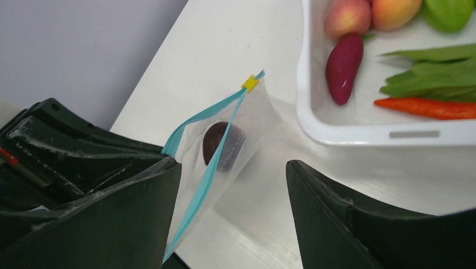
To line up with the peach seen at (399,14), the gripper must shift right.
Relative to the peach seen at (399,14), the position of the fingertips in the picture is lower.
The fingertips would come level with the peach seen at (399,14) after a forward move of 0.277 metres.
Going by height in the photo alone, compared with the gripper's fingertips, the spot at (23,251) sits lower.
